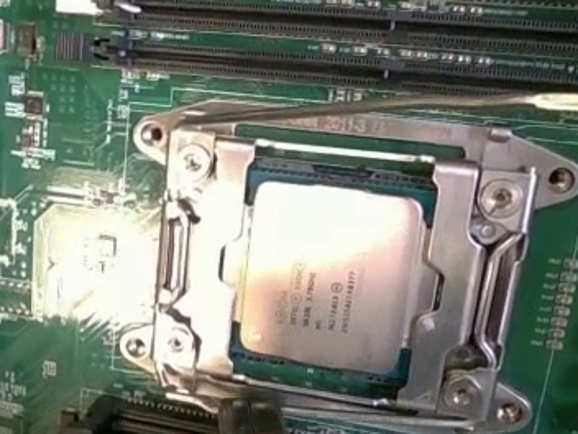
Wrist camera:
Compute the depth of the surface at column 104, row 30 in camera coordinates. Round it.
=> 15 cm.
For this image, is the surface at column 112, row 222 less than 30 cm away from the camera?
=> Yes.
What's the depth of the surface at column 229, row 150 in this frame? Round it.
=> 15 cm.
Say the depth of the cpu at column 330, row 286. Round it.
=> 15 cm.
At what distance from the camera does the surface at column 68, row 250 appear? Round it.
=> 17 cm.
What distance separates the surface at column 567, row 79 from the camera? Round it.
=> 15 cm.
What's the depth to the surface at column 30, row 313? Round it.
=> 17 cm.
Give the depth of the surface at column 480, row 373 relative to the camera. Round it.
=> 16 cm.
